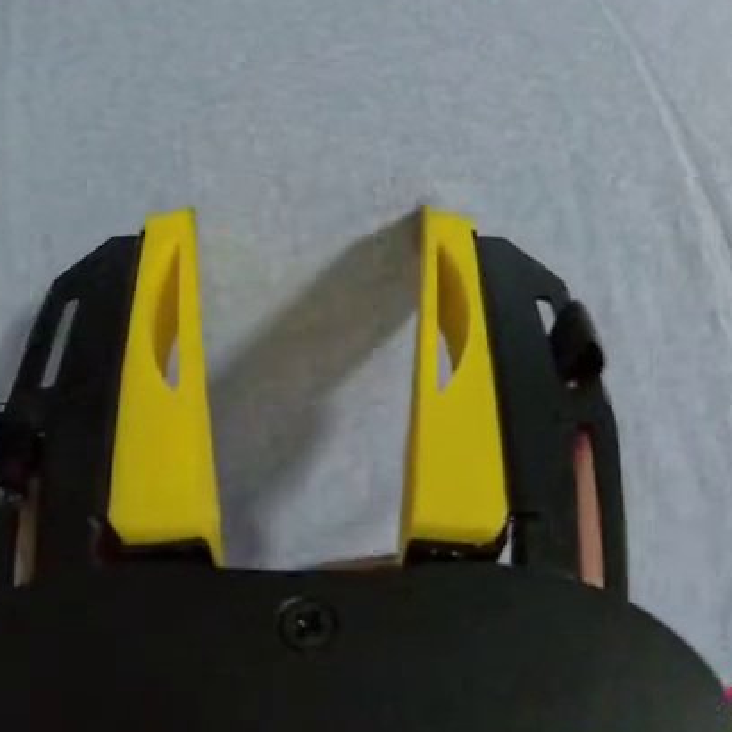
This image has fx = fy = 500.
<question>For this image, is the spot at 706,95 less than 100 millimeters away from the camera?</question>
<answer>No.</answer>
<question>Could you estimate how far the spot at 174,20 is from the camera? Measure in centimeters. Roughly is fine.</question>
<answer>In this image, the depth of the spot at 174,20 is roughly 19 centimeters.</answer>
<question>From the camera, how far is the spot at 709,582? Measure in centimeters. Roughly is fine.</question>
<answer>The spot at 709,582 appears at a camera distance of 21 centimeters.</answer>
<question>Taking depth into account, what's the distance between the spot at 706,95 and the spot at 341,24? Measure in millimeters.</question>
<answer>The spot at 706,95 and the spot at 341,24 sit about 204 millimeters from each other.</answer>
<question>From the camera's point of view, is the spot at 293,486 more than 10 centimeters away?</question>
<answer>Yes.</answer>
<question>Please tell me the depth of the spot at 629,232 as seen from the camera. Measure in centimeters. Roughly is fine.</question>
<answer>Measured from the camera, the spot at 629,232 is 21 centimeters away.</answer>
